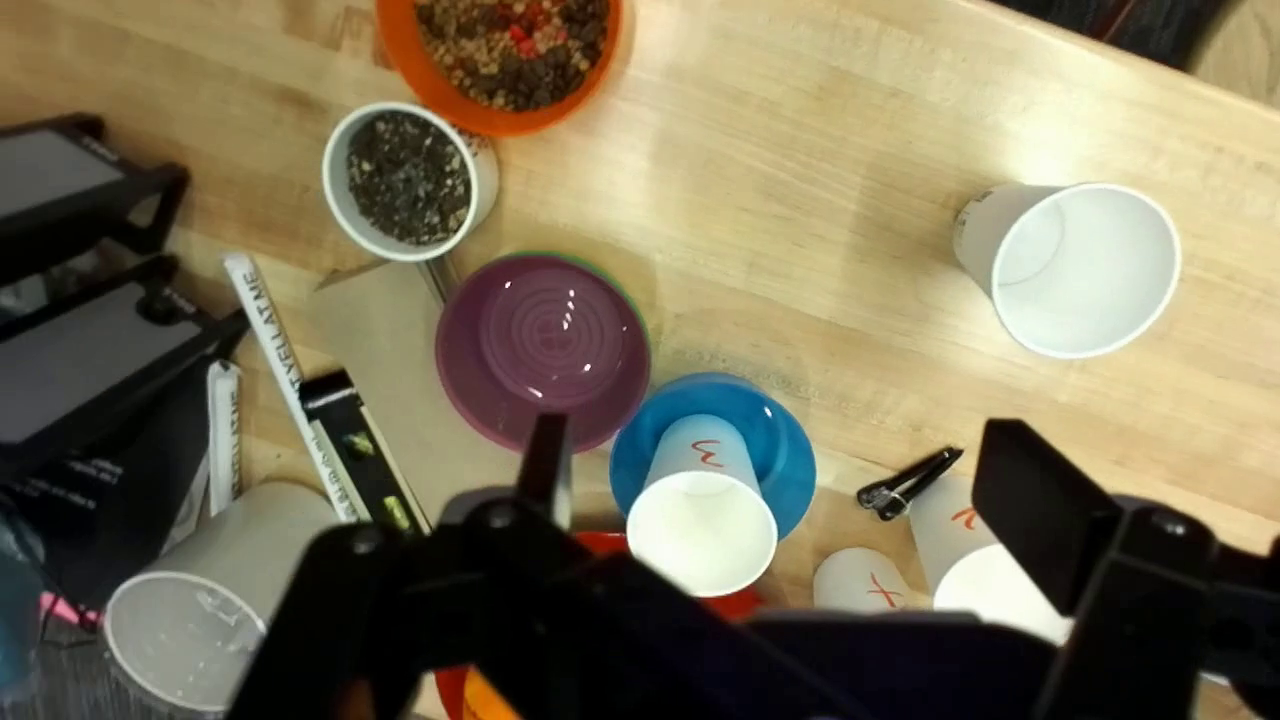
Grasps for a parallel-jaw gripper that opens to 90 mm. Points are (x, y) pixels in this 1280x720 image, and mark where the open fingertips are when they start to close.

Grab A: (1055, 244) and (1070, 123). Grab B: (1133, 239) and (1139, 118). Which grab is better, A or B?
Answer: A

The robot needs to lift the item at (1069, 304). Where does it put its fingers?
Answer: [[998, 338], [1119, 176]]

